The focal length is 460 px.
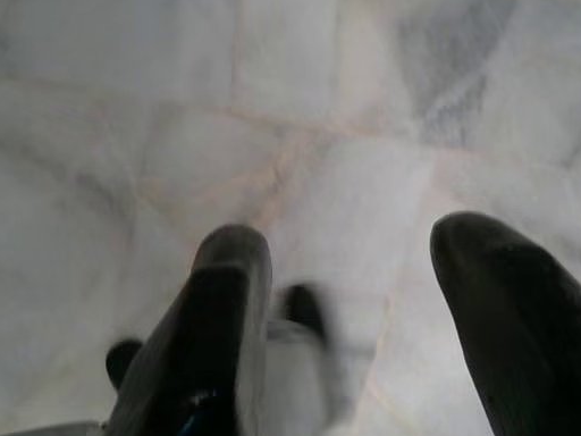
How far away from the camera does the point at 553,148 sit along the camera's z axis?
664 mm

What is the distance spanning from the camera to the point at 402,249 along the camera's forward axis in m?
0.659

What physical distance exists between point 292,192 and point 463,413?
15.98 inches

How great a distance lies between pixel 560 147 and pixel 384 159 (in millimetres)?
263

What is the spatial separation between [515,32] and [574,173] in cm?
22.8

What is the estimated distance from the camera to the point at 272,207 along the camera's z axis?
668mm

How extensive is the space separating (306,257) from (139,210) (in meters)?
0.255

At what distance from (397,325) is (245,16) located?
51.0 centimetres

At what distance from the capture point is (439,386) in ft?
2.124

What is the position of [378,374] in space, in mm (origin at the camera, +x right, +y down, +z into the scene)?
(128, 226, 651)

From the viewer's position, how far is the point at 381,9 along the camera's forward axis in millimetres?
684

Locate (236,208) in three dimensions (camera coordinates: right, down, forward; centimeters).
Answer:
(-7.8, -1.4, 67.0)

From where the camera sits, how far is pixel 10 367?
67.2 cm

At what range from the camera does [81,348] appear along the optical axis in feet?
2.190

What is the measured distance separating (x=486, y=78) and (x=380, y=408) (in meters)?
0.508

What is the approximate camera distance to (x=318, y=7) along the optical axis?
27.06 inches

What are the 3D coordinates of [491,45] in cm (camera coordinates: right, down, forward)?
(30.2, -25.7, 67.5)

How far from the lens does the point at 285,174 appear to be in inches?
26.40
